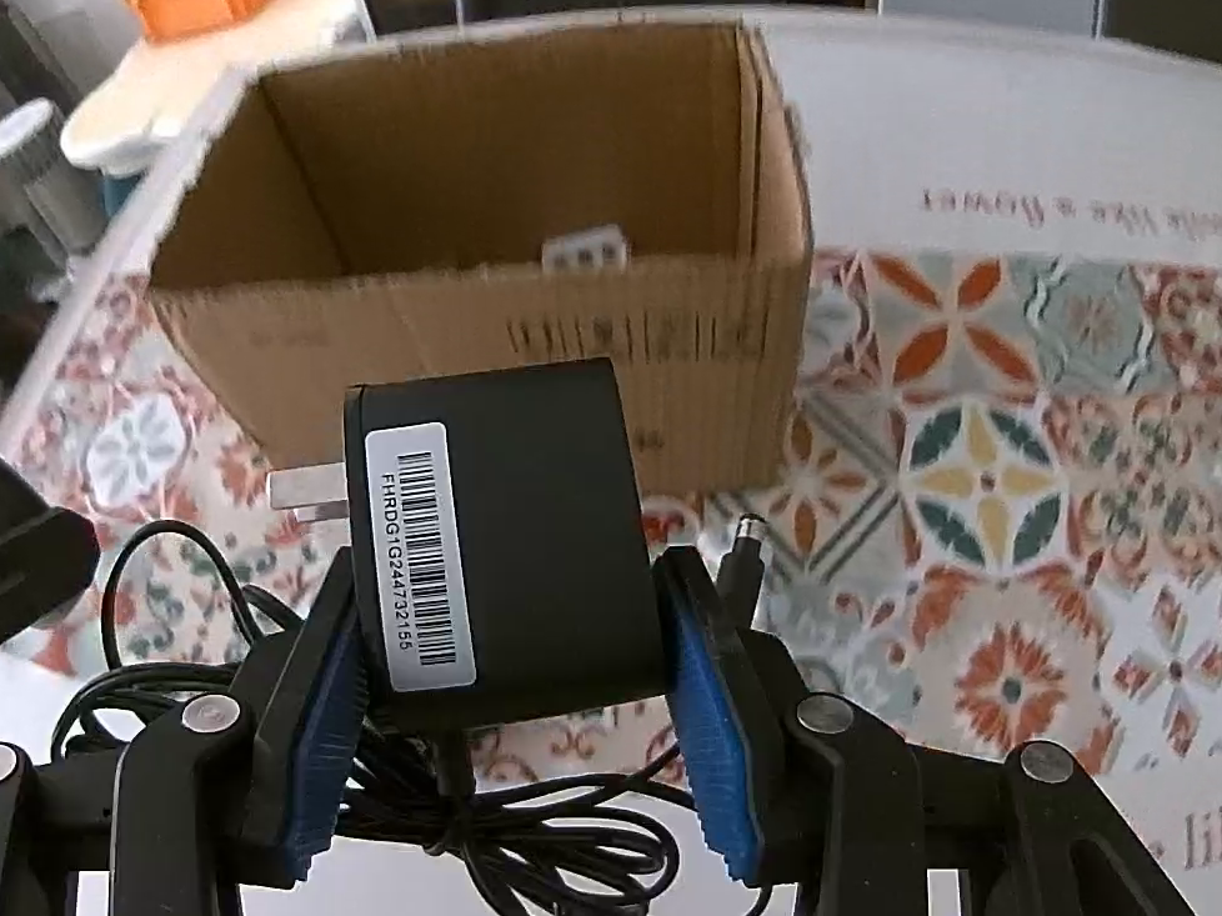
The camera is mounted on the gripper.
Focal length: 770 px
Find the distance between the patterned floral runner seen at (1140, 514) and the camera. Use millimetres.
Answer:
It's about 274 millimetres away.
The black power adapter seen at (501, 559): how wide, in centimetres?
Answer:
About 4.1 centimetres across.
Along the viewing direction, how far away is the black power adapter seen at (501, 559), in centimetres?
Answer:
That's 10.5 centimetres.
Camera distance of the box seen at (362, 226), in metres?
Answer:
That's 0.416 metres.
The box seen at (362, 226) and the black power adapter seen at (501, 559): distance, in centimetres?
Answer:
About 33.9 centimetres apart.
